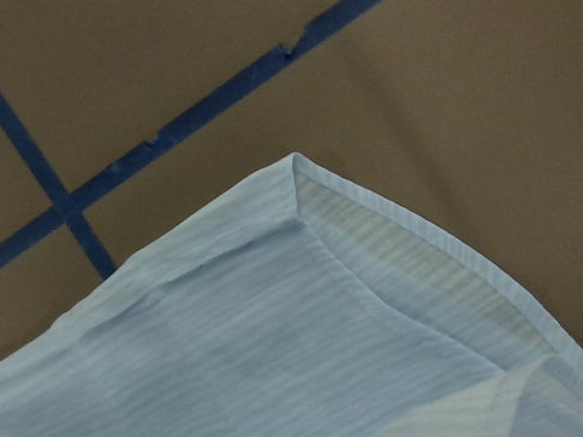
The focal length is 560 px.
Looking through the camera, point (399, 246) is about 243 mm away.
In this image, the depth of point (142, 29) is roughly 246 mm.
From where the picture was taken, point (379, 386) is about 249 mm away.
